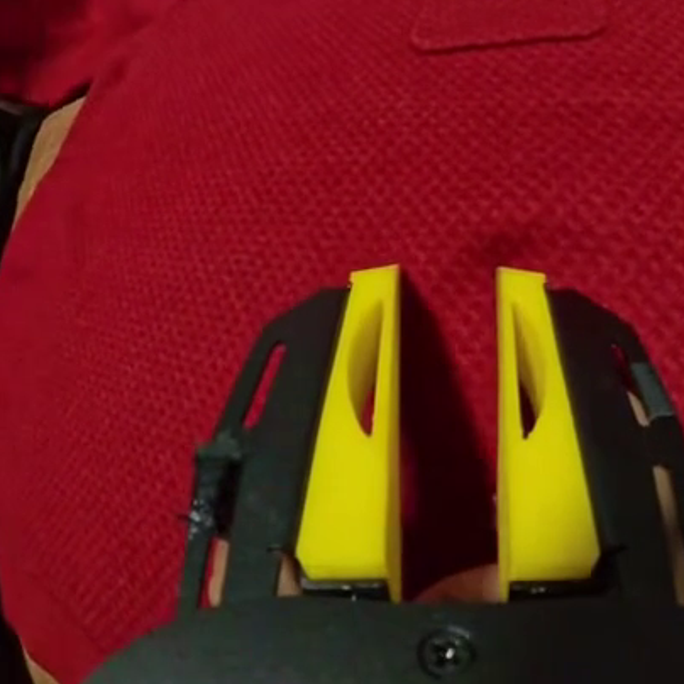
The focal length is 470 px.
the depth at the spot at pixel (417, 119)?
22.3 cm

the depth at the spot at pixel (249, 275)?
24.5 cm

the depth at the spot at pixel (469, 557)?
15.6 cm

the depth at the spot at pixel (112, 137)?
39.0 cm

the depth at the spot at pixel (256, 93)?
30.0 cm

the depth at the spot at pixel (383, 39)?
25.8 cm

